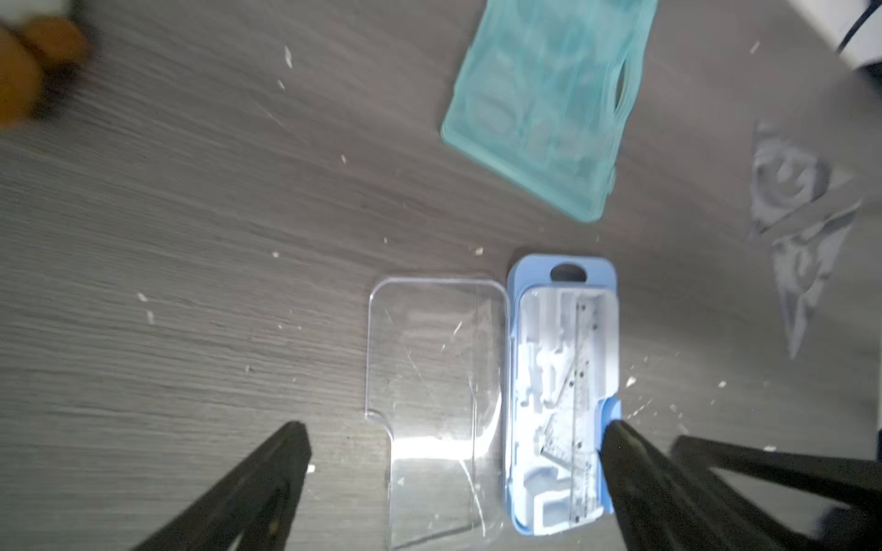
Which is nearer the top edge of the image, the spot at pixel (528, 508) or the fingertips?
The fingertips
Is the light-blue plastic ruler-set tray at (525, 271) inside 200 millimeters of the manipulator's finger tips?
Yep
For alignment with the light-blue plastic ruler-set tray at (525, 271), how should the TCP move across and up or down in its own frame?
Right by 64 millimeters / down by 25 millimeters
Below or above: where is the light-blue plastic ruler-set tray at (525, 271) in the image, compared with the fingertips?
Above
